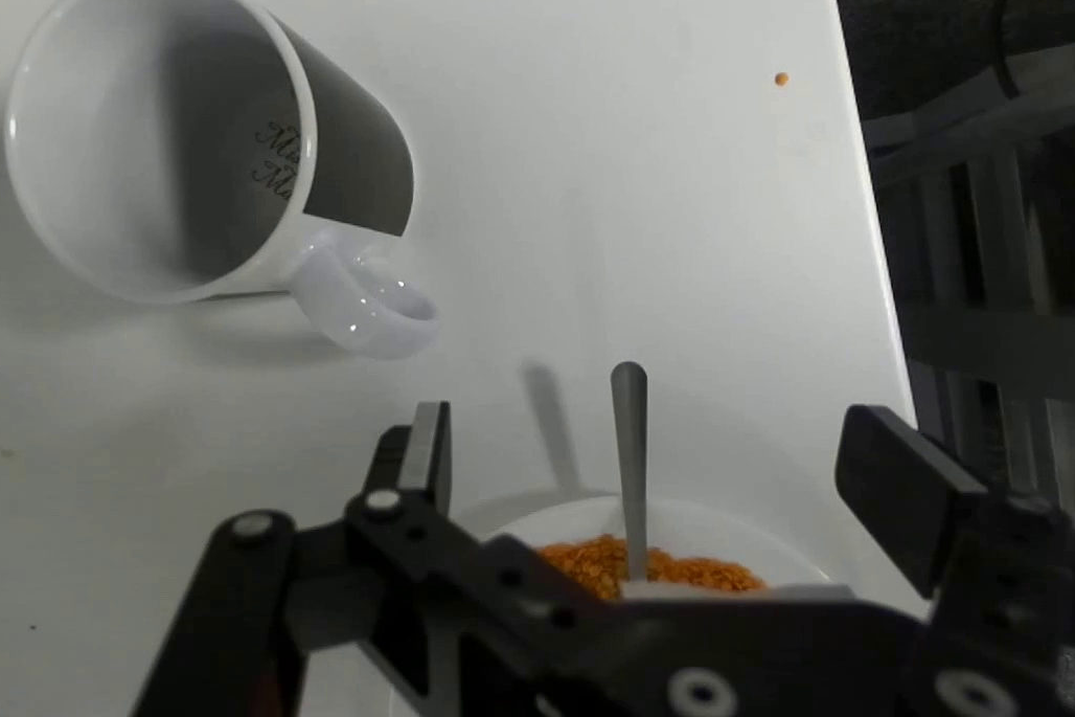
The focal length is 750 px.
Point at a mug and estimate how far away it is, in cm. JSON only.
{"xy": [211, 169], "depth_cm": 28.2}
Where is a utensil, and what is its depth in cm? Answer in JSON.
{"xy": [630, 375], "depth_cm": 27.2}
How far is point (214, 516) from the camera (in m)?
0.31
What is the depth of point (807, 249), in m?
0.27
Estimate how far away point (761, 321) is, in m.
0.28
